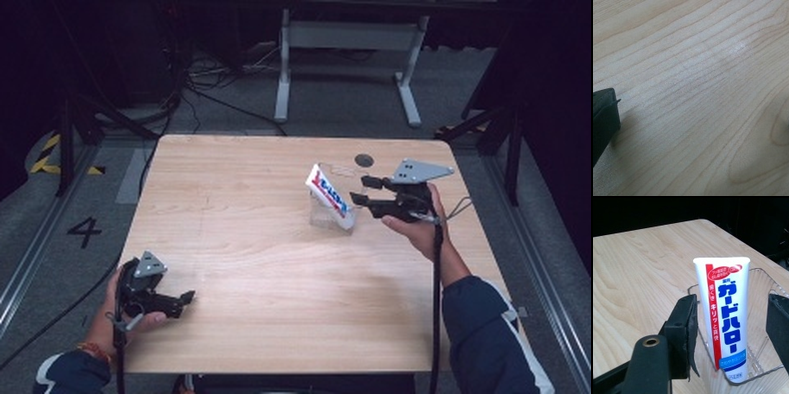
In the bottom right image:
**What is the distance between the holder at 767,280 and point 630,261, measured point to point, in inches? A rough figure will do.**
It's about 12 inches.

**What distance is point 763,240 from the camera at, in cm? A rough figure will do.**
It's roughly 155 centimeters from the lens.

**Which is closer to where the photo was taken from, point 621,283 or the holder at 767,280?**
Looks like the holder at 767,280.

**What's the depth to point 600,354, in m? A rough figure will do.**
I'd say 0.26 meters.

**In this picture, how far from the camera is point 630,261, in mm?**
About 417 millimeters.

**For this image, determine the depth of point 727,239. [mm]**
Approximately 511 millimeters.

